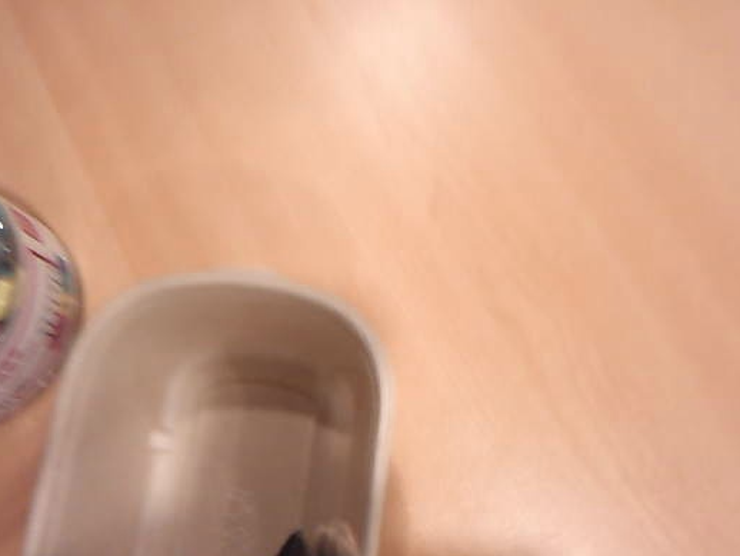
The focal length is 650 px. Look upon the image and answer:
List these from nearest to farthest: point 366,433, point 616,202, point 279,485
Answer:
point 366,433, point 279,485, point 616,202

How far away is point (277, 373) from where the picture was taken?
26.6 cm

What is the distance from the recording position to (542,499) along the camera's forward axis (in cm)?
25.1

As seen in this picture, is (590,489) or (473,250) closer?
(590,489)

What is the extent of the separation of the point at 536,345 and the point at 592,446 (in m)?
0.044

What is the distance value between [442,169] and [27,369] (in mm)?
192

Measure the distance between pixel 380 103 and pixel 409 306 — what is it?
97mm

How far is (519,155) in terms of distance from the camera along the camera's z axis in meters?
0.289

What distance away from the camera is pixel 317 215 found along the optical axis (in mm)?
291

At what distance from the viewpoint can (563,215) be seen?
0.280 meters

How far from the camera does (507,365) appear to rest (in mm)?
265

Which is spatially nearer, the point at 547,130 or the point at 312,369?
the point at 312,369

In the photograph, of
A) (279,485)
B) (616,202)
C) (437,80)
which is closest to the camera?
(279,485)

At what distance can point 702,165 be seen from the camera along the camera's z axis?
280 millimetres

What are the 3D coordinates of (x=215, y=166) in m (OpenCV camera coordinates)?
(-0.072, -0.052, 0.302)

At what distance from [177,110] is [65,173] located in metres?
0.061

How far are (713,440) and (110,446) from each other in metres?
0.231

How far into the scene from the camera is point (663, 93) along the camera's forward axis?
290 mm

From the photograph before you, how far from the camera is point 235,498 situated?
0.824ft

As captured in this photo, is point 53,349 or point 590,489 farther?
point 53,349

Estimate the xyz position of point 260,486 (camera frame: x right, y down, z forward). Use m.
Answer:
(-0.043, 0.082, 0.254)

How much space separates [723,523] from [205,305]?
0.211 m

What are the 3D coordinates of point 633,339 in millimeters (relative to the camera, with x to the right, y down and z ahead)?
(106, 25, 264)
